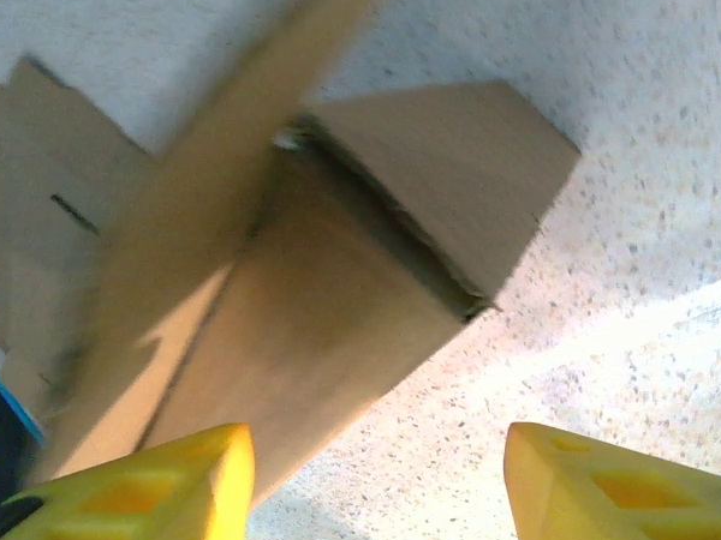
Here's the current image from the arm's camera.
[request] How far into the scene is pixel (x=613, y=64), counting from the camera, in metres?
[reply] 0.19
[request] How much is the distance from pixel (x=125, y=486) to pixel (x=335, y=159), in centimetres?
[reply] 7
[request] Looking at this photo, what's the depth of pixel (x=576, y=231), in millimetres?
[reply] 219
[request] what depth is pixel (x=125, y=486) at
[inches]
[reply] 3
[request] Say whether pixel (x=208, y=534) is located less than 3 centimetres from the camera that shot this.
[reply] No
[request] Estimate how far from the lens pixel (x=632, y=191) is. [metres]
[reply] 0.20
